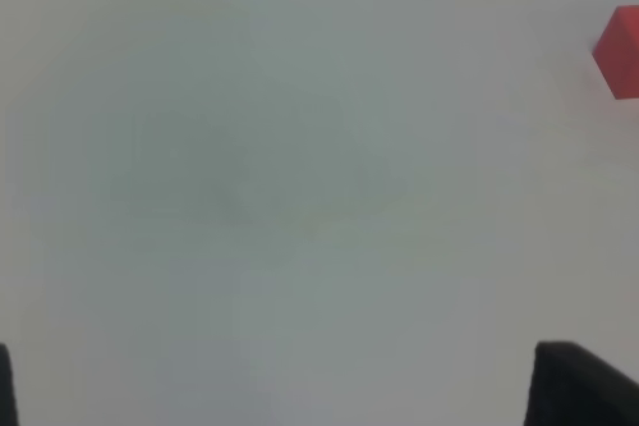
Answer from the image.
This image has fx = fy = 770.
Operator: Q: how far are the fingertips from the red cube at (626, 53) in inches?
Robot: 16.2
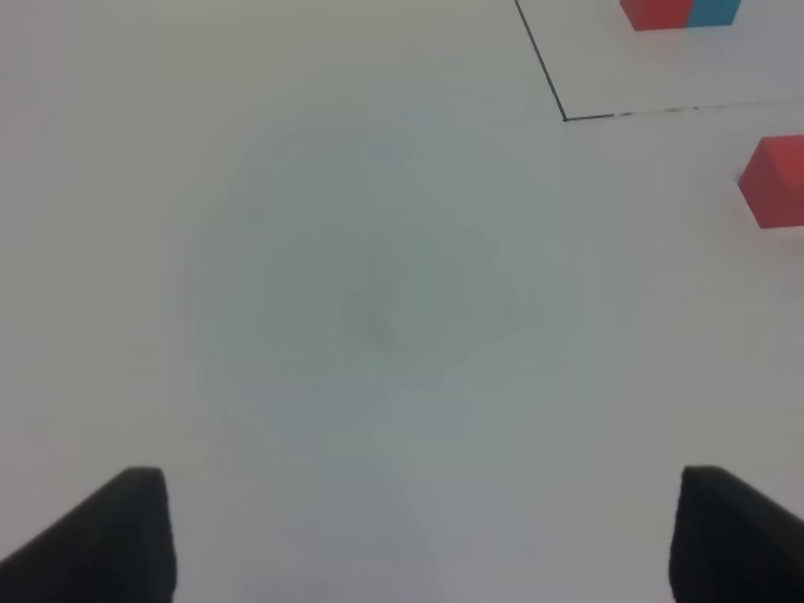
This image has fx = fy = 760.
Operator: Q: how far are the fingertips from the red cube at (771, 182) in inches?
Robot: 16.1
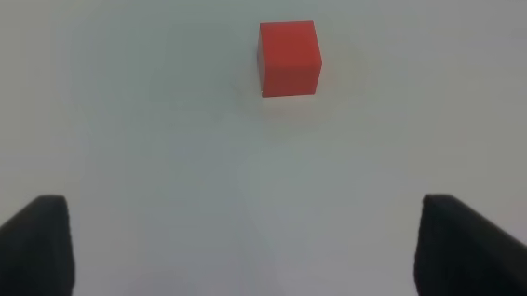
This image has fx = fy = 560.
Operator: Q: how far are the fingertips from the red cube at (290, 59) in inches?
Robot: 10.0
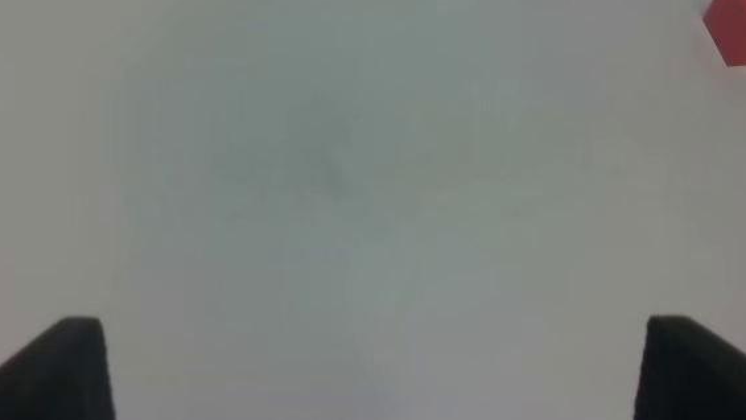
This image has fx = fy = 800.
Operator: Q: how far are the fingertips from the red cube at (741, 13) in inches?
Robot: 16.1
